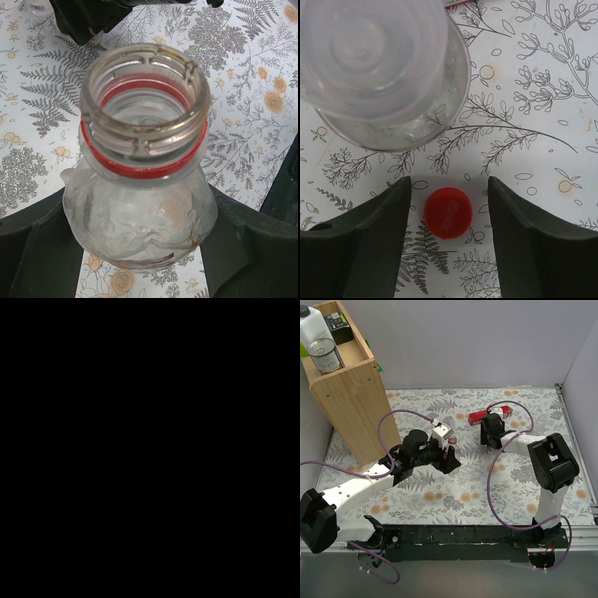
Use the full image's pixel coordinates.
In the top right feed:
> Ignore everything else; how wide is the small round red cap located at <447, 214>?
2.9cm
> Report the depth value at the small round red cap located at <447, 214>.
14.6cm
